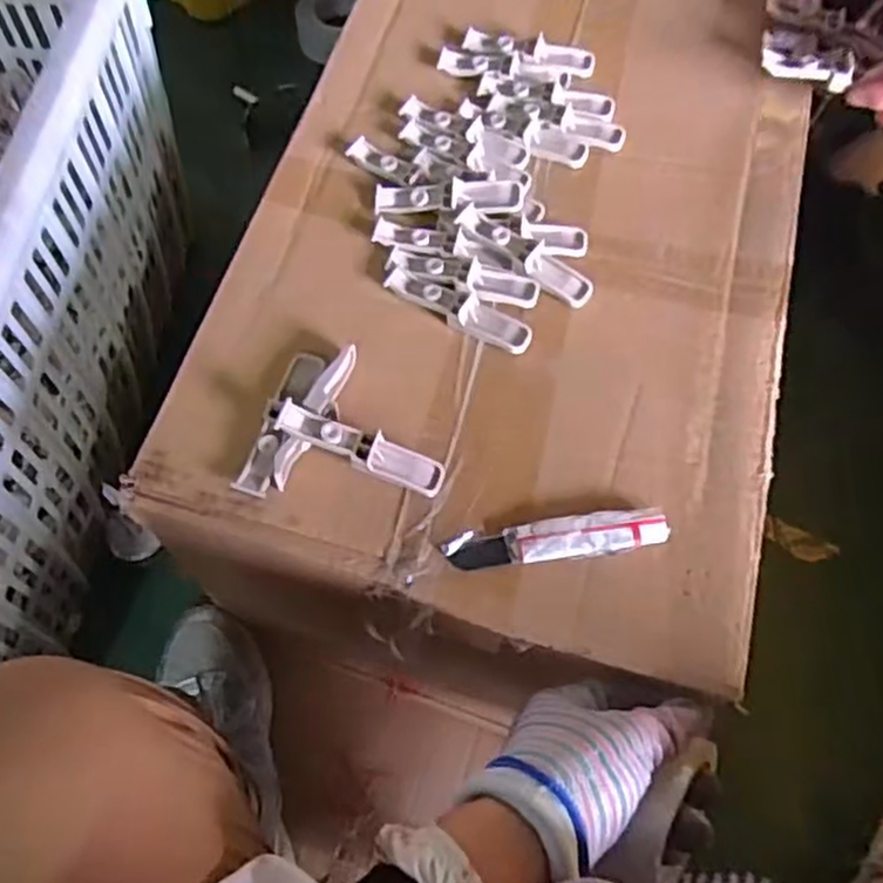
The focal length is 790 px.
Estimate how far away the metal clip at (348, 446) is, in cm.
44.7
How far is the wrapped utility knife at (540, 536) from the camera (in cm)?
43.0
